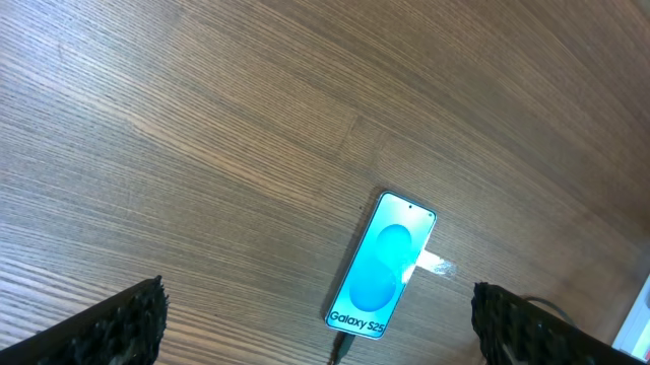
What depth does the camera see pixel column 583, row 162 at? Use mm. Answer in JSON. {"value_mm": 410}
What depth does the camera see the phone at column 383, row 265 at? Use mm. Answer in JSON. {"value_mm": 331}
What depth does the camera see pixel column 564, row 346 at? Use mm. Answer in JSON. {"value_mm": 63}
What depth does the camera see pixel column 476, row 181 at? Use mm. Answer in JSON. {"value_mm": 361}
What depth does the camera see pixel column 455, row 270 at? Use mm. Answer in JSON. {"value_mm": 371}
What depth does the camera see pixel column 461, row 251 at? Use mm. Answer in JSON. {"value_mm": 370}
